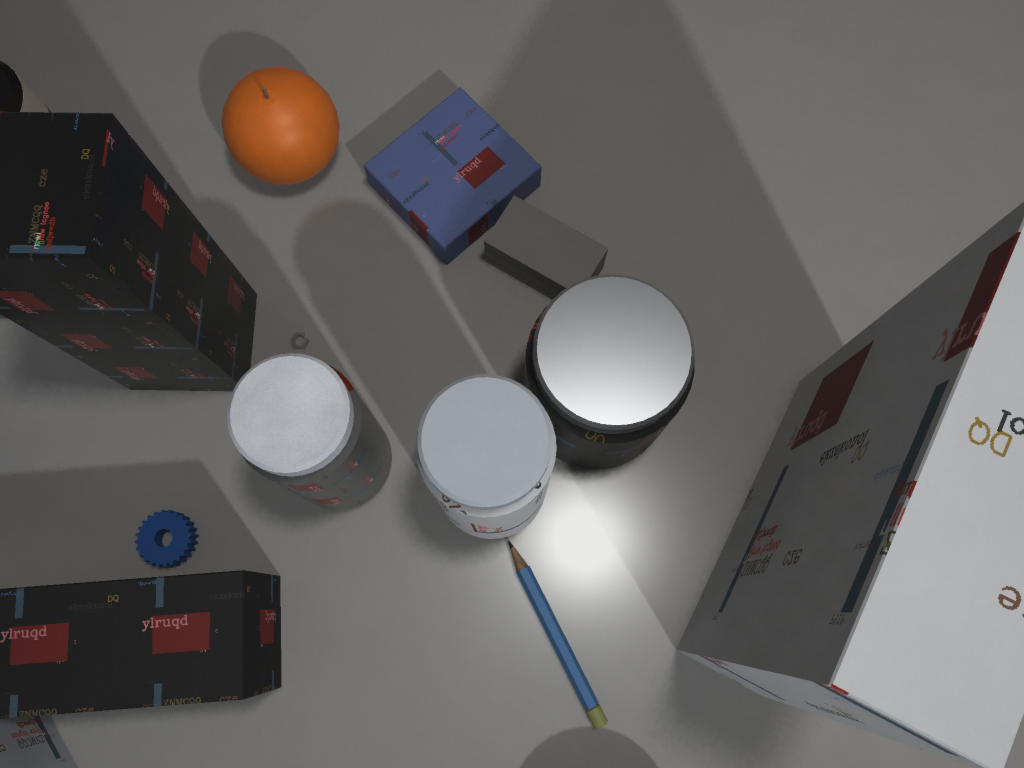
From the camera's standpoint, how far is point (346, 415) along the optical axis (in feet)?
1.374

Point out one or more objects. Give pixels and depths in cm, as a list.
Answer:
- box (115, 259): 37.5 cm

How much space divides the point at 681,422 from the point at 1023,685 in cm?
30.1

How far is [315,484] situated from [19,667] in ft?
0.582

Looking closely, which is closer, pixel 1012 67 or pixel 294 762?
pixel 294 762

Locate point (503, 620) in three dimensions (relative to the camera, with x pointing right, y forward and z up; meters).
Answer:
(-0.005, 0.532, -0.140)

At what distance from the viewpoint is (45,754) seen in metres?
0.490

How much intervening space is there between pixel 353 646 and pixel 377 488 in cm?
9.3

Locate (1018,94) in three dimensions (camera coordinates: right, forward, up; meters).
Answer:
(0.348, 0.618, 0.199)

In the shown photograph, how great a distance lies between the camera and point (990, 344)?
0.299 meters

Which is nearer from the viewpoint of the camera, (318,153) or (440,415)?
(440,415)

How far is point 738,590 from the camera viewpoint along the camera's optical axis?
1.472 feet

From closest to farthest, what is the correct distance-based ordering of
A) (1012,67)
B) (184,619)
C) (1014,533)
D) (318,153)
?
1. (1014,533)
2. (184,619)
3. (318,153)
4. (1012,67)

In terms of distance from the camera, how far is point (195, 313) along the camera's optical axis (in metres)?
0.470

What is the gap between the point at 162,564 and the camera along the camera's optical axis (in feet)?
1.731

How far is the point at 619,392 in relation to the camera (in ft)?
1.476

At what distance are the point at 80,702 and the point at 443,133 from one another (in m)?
0.385

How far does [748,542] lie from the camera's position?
0.481 metres
